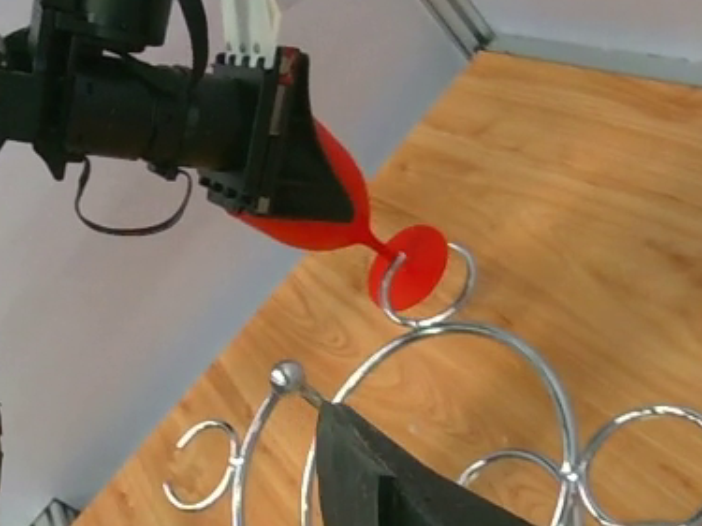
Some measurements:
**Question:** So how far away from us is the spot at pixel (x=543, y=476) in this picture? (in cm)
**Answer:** 57.0 cm

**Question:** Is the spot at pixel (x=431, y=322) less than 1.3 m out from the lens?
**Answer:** yes

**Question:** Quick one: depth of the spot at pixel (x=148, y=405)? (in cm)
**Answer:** 93.0 cm

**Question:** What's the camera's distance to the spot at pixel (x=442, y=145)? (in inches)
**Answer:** 33.9 in

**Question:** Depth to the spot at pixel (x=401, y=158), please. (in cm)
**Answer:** 89.4 cm

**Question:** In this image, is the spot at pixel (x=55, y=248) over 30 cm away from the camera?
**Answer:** yes

